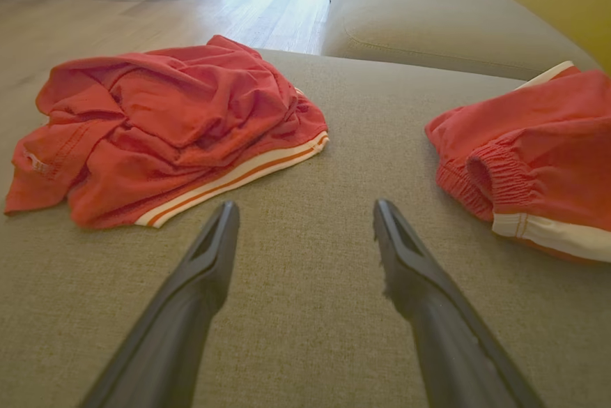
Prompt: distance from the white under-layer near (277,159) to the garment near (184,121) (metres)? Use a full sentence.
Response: Measured point to point, the white under-layer near (277,159) and the garment near (184,121) are 0.071 m apart.

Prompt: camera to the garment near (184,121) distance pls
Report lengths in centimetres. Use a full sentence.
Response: Measured from the camera, the garment near (184,121) is 24.3 cm away.

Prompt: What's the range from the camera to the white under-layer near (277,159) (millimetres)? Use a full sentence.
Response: The depth of the white under-layer near (277,159) is 253 mm.

